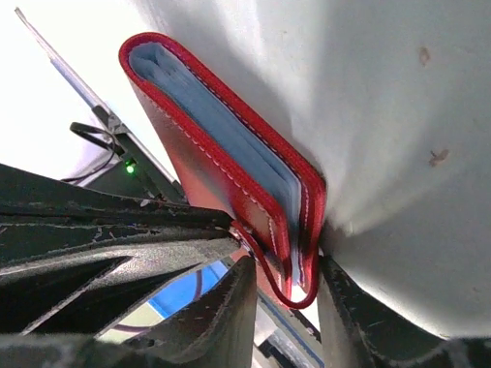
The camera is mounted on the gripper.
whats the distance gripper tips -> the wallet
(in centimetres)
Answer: 5.0 cm.
